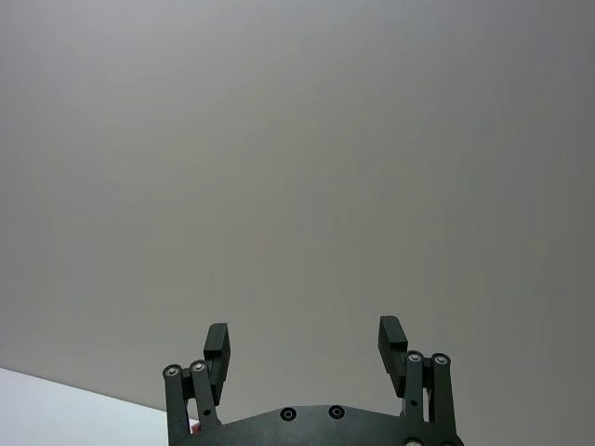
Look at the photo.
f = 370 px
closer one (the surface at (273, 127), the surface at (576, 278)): the surface at (576, 278)
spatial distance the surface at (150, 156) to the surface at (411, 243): 33 centimeters
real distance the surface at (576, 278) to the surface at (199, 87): 43 centimeters
